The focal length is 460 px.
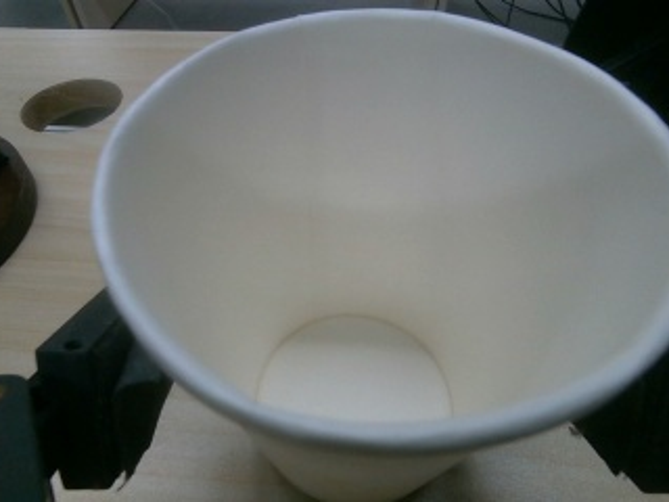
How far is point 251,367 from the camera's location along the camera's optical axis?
99mm

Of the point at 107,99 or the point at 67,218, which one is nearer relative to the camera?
the point at 67,218

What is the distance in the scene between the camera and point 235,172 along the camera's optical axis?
7.7 centimetres

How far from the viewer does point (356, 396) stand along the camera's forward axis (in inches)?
4.05

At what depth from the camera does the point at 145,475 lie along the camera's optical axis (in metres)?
0.113

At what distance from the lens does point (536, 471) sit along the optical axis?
116mm

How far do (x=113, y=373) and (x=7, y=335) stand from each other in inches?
4.12

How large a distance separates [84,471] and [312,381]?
0.178ft

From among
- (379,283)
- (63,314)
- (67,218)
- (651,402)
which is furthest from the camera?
(67,218)

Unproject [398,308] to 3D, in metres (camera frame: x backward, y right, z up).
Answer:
(-0.112, 0.015, -0.014)

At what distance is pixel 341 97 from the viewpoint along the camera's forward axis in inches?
3.11

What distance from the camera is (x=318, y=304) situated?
0.379 feet

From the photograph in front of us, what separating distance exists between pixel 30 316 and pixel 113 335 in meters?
0.103

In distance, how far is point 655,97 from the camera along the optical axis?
2.907 feet

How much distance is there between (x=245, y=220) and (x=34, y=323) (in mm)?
102

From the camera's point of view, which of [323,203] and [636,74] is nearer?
[323,203]

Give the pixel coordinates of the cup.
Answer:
[391,241]

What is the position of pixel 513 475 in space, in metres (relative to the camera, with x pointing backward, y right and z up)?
(-0.115, 0.044, -0.056)
